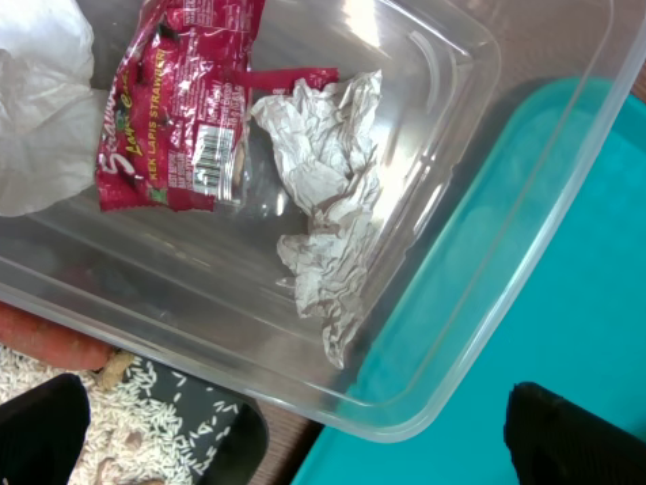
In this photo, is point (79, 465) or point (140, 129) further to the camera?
point (79, 465)

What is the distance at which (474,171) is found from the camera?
0.243 m

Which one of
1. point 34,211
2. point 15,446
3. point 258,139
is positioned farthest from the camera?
point 258,139

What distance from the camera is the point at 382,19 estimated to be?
0.223m

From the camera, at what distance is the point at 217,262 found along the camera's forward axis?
0.759ft

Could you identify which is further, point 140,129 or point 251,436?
point 251,436

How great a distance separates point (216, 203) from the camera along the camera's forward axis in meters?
0.222

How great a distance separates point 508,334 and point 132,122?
9.59 inches

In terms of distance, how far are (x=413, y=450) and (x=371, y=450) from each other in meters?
0.028

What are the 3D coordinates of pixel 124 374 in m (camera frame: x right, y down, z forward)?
(-0.109, 0.072, 0.235)

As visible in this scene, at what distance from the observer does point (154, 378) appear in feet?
0.783

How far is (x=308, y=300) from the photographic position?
207 millimetres

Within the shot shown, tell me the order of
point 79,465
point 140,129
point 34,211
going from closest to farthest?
point 34,211 → point 140,129 → point 79,465

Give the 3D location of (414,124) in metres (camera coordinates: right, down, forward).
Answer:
(0.048, -0.063, 0.238)

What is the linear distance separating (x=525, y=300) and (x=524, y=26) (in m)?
0.156

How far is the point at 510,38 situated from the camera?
239 mm

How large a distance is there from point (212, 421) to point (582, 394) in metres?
0.240

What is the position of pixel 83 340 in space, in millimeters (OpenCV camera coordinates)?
(-115, 47, 203)

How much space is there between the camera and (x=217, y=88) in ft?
0.655

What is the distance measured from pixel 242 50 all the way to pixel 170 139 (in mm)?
51

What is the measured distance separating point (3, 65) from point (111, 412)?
0.580ft

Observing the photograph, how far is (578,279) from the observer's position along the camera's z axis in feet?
0.923

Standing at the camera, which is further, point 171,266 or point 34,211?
point 171,266
